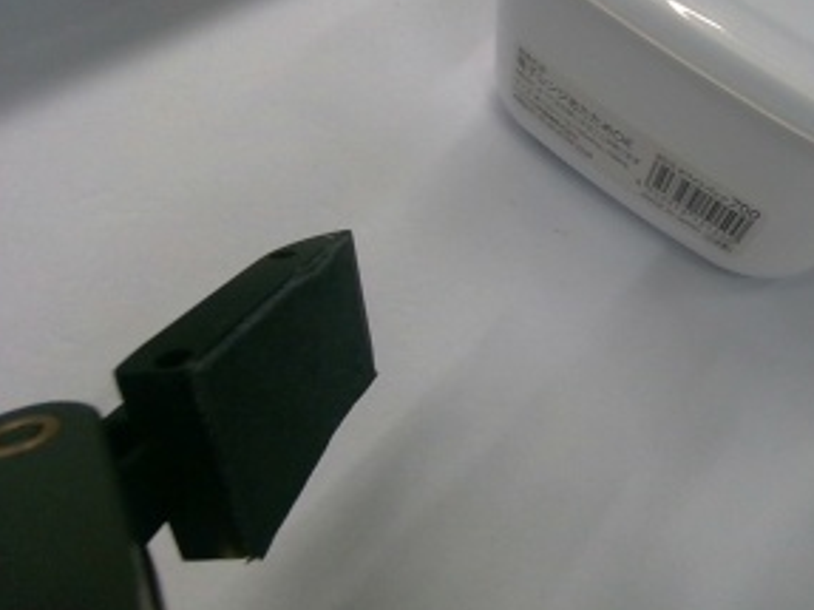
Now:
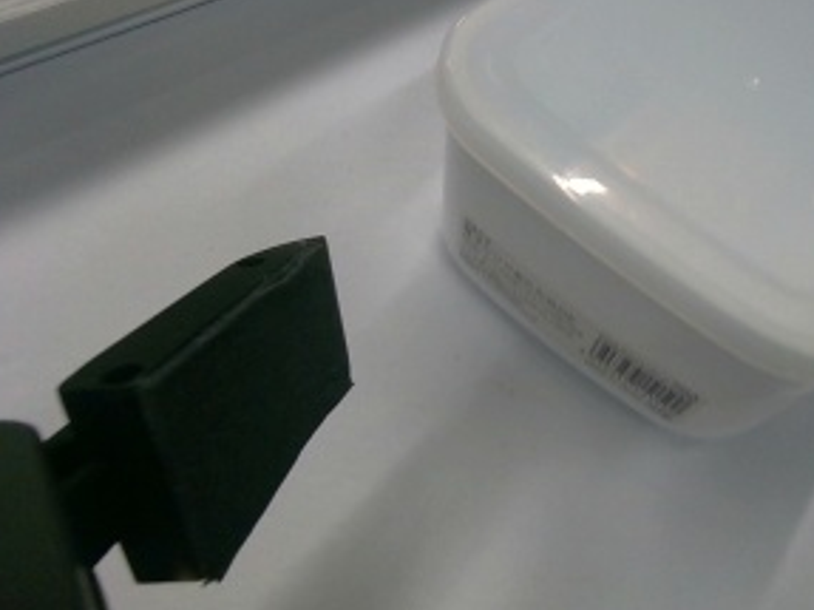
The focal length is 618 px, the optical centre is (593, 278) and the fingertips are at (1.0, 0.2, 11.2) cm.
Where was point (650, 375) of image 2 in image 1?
[710, 195]
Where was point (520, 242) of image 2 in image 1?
[575, 60]
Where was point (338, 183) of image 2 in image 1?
[392, 49]
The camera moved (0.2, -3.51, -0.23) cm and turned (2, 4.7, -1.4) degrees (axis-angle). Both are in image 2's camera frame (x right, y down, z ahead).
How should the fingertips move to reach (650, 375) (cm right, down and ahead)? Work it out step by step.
Same point in image 1: (710, 195)
Lens distortion: small
Corrected for the turn = (710, 195) rotated by (-2, -4.7, 1.4) degrees = (660, 220)
Shift in y = 220 - 375 = -155 px
Pixels from centre = 220 - 278 = -58 px
Depth = (focal length * move down - pixels from centre * move ahead) / shift = (618 * (-3.51) - (-58) * (-0.23)) / (-155) = (-2169.18 - 13.34) / (-155) = -2182.52 / (-155) = 14.1 cm
Right of the camera = (x - centre x) * depth / focal length = (650 - 593) * 14.1 / 618 = 1.3 cm
Down from the camera = (y - centre y) * depth / focal length = (375 - 278) * 14.1 / 618 = 2.2 cm
From the fingertips = (right, down, depth) - fingertips = (1.3, 2.2, 14.1) - (1.0, 0.2, 11.2) = (0.3, 2.0, 2.9) cm
Between the fingers? no
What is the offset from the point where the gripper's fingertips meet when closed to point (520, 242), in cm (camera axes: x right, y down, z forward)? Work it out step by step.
Same point in image 1: (575, 60)
Lens distortion: small
Corrected for the turn = (575, 60) rotated by (-2, -4.7, 1.4) degrees = (530, 82)
Shift in y = 82 - 242 = -160 px
Pixels from centre = 82 - 278 = -196 px
Depth = (focal length * move down - pixels from centre * move ahead) / shift = (618 * (-3.51) - (-196) * (-0.23)) / (-160) = (-2169.18 - 45.08) / (-160) = -2214.26 / (-160) = 13.8 cm
Right of the camera = (x - centre x) * depth / focal length = (520 - 593) * 13.8 / 618 = -1.6 cm
Down from the camera = (y - centre y) * depth / focal length = (242 - 278) * 13.8 / 618 = -0.8 cm
From the fingertips = (right, down, depth) - fingertips = (-1.6, -0.8, 13.8) - (1.0, 0.2, 11.2) = (-2.6, -1.0, 2.6) cm
Between the fingers? no
